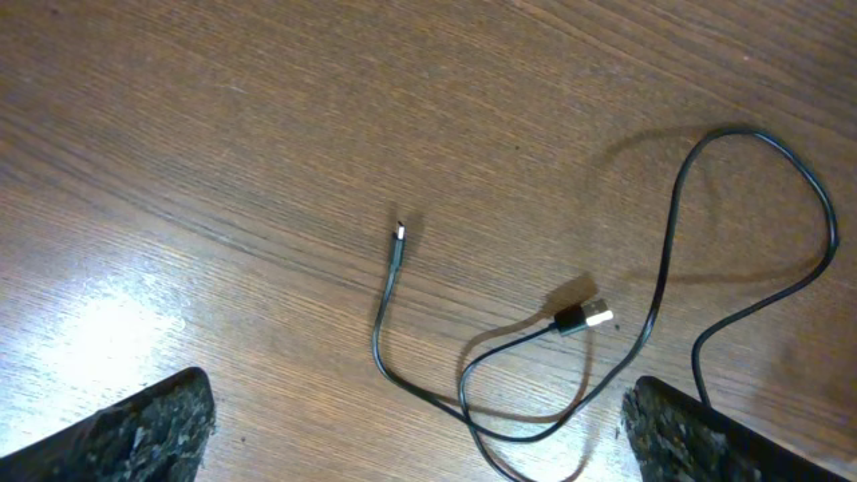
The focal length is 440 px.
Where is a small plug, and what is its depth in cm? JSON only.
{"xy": [584, 315], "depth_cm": 24.3}
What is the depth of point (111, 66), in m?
0.219
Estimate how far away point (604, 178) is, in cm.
22.6
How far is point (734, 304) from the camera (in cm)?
24.0
